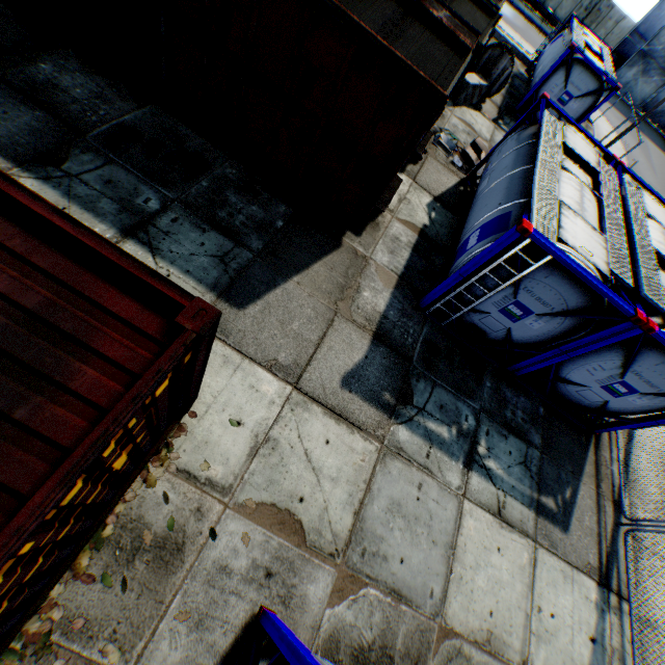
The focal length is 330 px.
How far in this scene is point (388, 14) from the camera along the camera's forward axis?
5422mm

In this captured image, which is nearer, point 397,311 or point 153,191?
point 153,191

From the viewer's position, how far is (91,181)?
605cm

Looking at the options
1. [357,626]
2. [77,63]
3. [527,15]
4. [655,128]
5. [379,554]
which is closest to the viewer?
[357,626]

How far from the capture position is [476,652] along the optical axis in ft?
17.8

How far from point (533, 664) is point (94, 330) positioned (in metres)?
8.41

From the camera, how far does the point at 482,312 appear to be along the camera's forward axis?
24.2 feet

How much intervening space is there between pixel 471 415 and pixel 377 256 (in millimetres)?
4347

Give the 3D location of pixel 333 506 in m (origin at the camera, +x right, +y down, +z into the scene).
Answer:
(0.01, 2.85, 5.45)

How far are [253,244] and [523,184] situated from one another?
623cm

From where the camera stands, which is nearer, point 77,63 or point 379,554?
point 379,554

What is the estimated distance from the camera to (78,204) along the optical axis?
577cm

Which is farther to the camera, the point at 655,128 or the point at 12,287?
the point at 655,128

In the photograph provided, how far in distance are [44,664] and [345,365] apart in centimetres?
540

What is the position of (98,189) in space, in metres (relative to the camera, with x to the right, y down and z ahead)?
(-4.25, -2.59, 6.03)

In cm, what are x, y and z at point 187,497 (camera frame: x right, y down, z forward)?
(-205, 232, 469)

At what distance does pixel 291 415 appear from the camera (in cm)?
579

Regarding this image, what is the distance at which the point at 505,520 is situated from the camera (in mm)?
6691

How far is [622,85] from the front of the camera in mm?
30828

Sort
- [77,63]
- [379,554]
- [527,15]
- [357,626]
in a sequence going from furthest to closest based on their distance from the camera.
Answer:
[527,15] → [77,63] → [379,554] → [357,626]

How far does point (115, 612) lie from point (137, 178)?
6.91 metres

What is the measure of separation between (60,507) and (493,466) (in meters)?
7.37

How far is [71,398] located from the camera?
2248 millimetres
